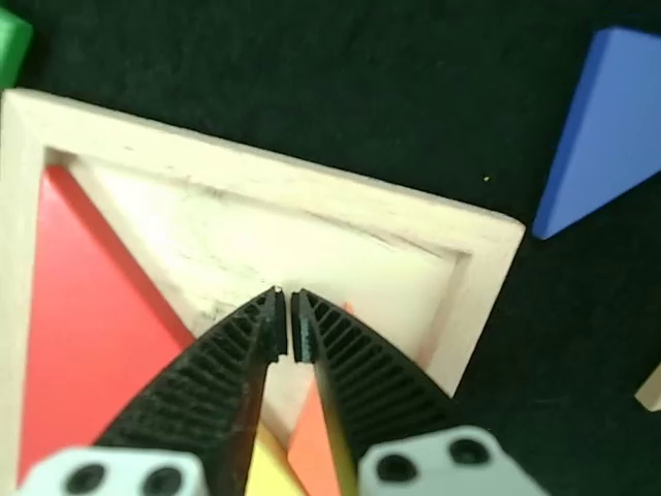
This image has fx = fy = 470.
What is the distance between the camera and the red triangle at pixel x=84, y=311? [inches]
Around 5 inches

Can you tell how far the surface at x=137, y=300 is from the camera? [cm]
Around 12 centimetres

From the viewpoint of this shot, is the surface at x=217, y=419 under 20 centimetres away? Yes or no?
Yes

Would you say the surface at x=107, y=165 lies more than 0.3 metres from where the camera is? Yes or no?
No

